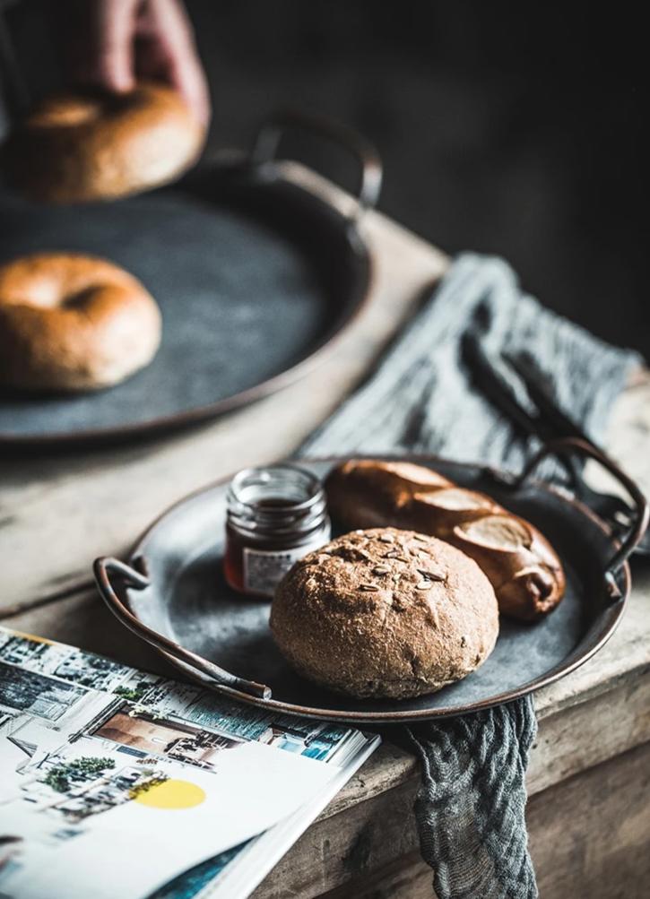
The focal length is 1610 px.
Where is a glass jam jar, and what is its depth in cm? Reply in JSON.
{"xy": [272, 525], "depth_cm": 74.7}
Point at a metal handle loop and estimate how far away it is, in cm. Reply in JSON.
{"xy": [159, 638], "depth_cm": 67.8}
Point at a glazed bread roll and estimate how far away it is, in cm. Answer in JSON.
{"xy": [453, 524], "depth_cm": 74.8}
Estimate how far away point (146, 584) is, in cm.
74.3
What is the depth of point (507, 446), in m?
0.912
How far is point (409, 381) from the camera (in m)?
0.980
